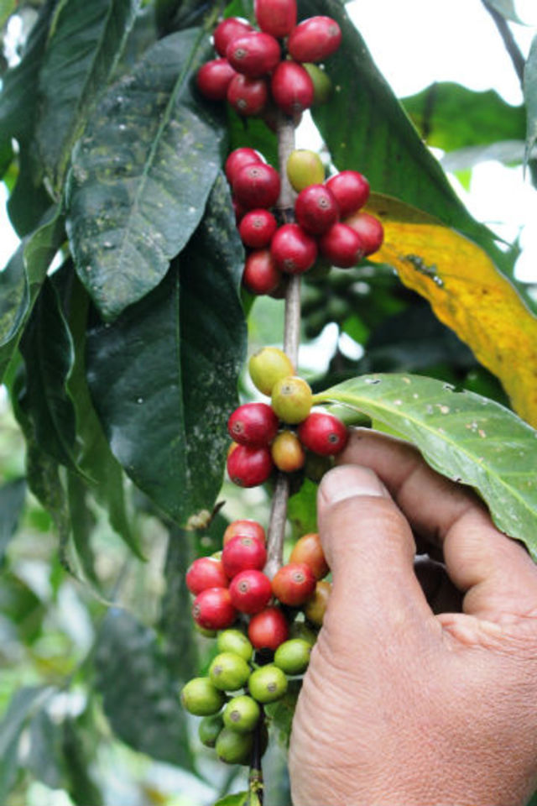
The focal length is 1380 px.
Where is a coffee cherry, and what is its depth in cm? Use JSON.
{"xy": [253, 54], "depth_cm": 40.8}
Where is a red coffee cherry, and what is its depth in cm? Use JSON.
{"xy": [315, 39], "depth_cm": 41.4}
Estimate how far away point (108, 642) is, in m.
0.55
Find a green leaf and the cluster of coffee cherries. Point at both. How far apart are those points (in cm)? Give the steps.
Green leaf: at (175, 369), depth ~ 40.0 cm
Cluster of coffee cherries: at (252, 634), depth ~ 35.6 cm
Offset in the image plane ~ 7.3 cm
Depth offset = 40.0 - 35.6 = 4.4 cm
Total distance = sqrt(offset in the image plane**2 + depth offset**2) = sqrt(7.3**2 + 4.4**2) = 8.5 cm
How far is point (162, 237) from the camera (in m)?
0.39
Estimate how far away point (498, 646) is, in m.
0.34
